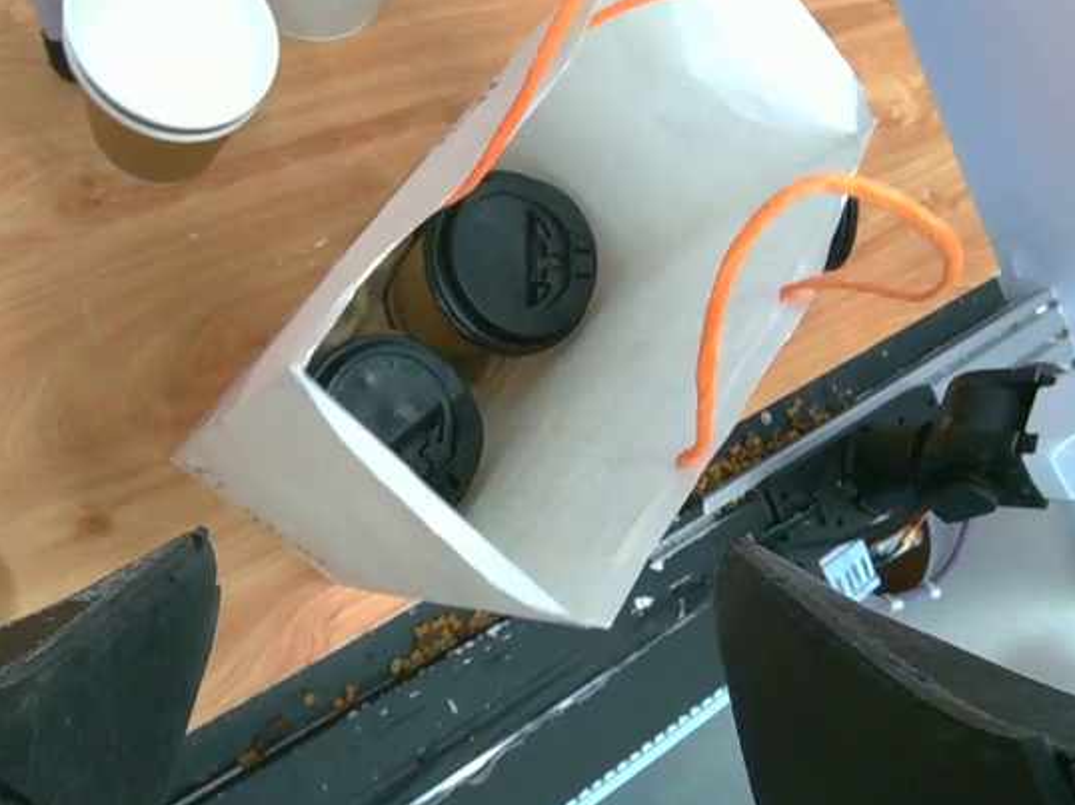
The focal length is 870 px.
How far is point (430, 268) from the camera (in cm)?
39.9
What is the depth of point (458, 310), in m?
0.402
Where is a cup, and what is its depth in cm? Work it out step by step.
Position in the image: (172, 42)
Opposite edges: (74, 72), (274, 72)
Size in pixels = 274 - 74 = 200 px
Actual size ≈ 8.2 cm
Depth = focal length * actual size / size in pixels = 870 * 8.2 / 200 = 35.7 cm
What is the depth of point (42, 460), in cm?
42.3
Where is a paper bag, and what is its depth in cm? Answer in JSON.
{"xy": [702, 102], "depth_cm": 33.5}
